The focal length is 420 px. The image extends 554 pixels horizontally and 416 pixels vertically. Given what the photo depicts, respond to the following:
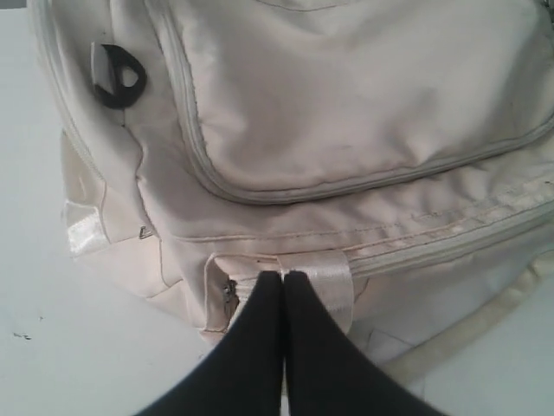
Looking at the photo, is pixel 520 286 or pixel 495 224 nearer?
pixel 495 224

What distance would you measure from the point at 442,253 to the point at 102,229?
0.249 metres

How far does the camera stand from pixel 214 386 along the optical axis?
0.217ft

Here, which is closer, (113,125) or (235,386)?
(235,386)

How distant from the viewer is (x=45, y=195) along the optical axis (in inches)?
15.19

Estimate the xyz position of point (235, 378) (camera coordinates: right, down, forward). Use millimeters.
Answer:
(-6, 30, 69)

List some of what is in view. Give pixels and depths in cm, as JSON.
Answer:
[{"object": "strap", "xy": [325, 273], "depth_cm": 22.5}]

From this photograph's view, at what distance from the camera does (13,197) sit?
380 mm

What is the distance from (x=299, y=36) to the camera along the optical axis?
0.367 m

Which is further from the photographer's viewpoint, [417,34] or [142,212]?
[417,34]

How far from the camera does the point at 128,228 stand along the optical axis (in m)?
0.331

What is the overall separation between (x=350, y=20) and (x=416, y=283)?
239 mm

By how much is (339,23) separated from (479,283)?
26.3 centimetres

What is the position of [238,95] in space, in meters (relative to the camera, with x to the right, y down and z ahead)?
(-0.025, -0.062, 0.284)

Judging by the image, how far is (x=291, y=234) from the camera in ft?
0.781

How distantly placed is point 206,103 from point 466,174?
0.641 feet

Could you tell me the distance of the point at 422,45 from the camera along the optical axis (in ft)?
1.188

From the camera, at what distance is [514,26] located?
0.356 metres
